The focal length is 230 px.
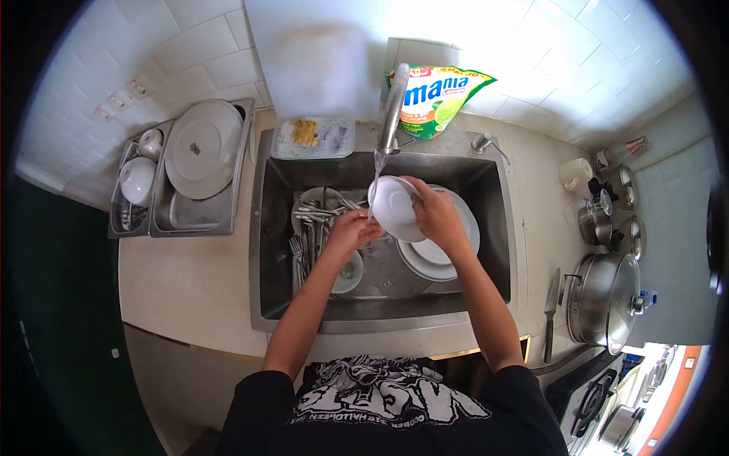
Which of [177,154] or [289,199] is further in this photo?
[289,199]

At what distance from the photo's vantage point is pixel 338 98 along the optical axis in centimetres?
42.1

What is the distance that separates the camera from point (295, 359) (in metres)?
0.332

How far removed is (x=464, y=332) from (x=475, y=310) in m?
0.137

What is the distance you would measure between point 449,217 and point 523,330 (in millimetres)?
402

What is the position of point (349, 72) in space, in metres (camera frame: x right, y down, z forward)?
(-0.036, -0.307, 0.367)

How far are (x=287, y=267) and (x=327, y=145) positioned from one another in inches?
14.60

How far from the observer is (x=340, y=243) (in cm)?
42.6

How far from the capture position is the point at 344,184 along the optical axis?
0.666 metres

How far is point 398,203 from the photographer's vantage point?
0.433m

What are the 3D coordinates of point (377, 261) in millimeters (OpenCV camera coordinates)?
(26, 77, 662)

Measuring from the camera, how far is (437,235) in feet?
1.084

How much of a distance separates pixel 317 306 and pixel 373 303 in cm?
28.8

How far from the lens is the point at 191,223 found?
44.0 cm

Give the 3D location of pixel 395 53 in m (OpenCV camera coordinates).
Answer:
(0.052, -0.347, 0.350)

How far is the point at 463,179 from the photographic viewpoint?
0.671 meters

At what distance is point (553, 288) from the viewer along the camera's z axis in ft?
1.531

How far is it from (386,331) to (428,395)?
24.6 centimetres

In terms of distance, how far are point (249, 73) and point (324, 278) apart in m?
0.449
